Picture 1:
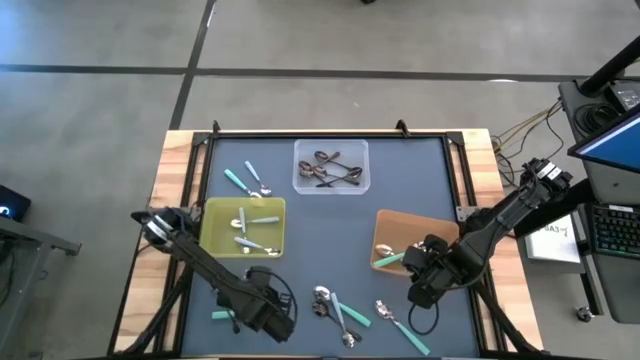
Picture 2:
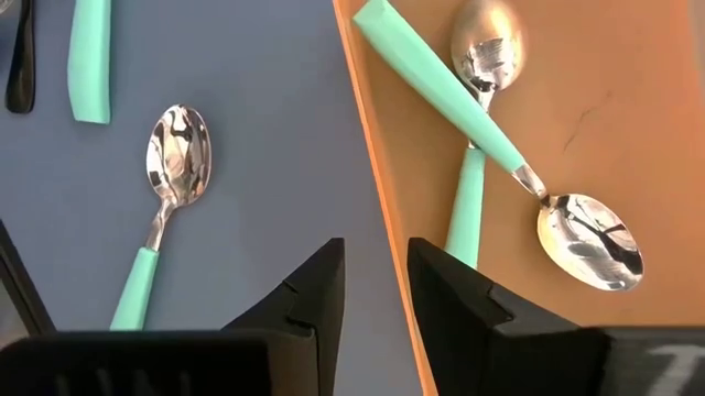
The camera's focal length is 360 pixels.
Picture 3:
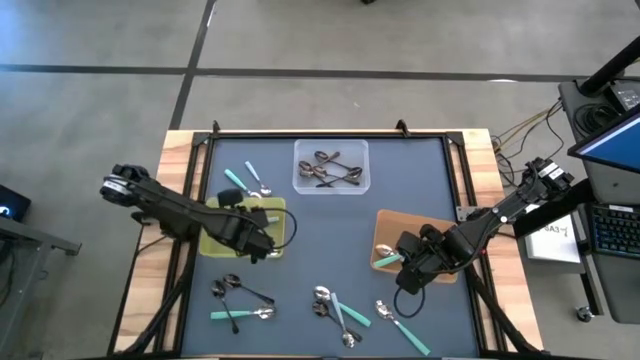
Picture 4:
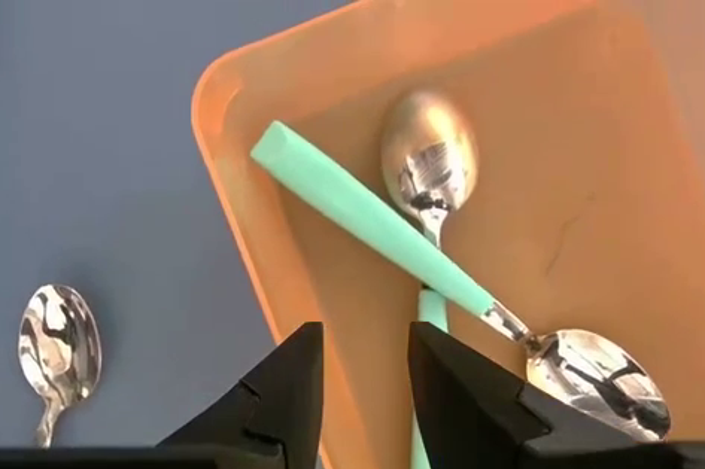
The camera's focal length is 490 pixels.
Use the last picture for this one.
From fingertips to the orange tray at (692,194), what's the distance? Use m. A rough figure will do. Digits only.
0.17
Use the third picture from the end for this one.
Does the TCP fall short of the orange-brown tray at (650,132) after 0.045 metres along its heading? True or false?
True
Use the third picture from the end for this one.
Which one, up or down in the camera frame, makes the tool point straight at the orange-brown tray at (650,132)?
up
